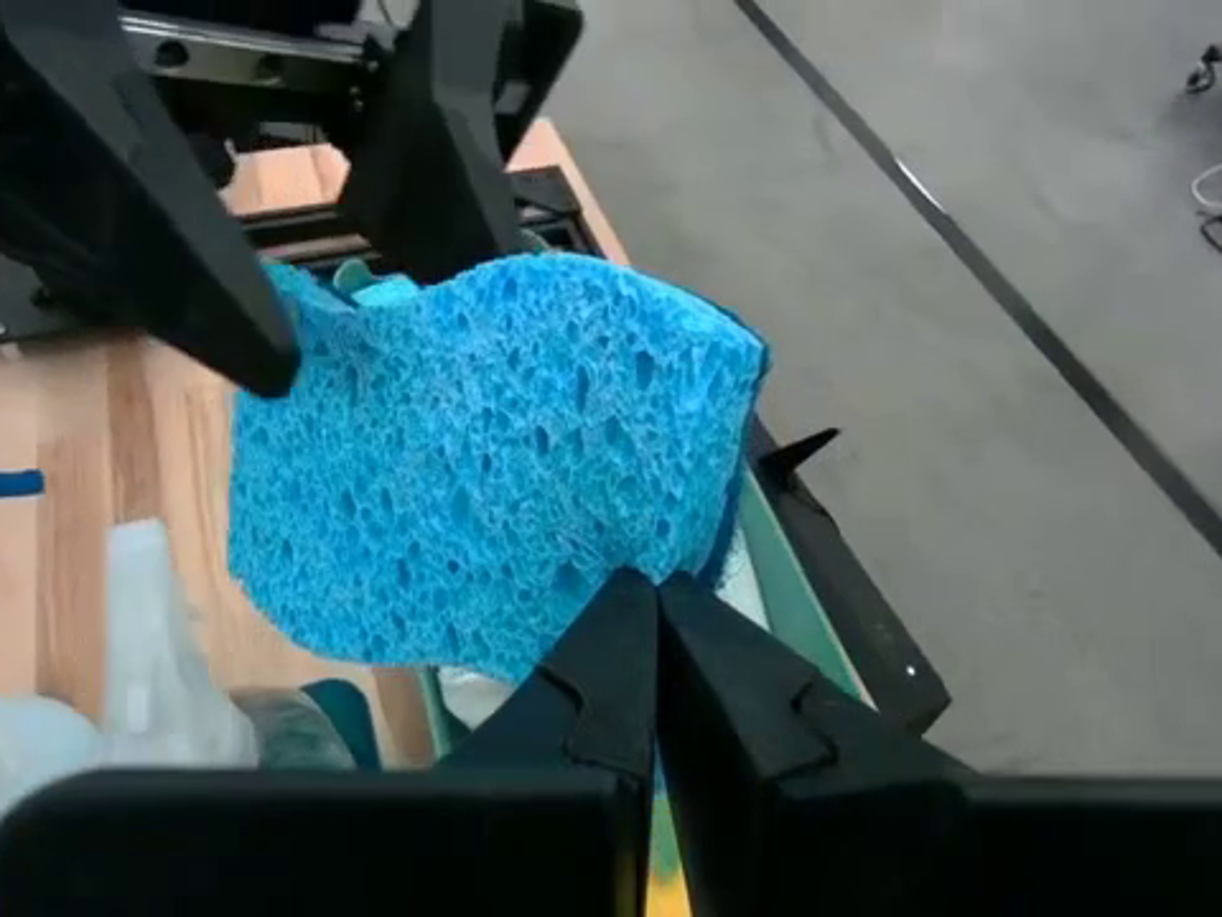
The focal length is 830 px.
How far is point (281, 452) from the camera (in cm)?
15.3
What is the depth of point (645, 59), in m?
2.502
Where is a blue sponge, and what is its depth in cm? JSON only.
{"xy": [487, 459], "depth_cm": 12.2}
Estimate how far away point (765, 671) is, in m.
0.075
